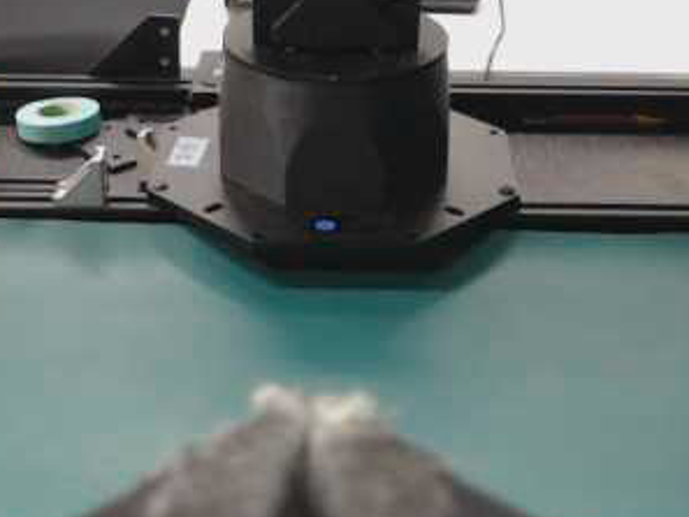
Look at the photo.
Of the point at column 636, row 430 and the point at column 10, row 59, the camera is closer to the point at column 636, row 430.
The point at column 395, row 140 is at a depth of 68.9 centimeters.
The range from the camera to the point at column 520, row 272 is 72.1 centimeters.
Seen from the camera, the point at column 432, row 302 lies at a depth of 69.2 centimeters.
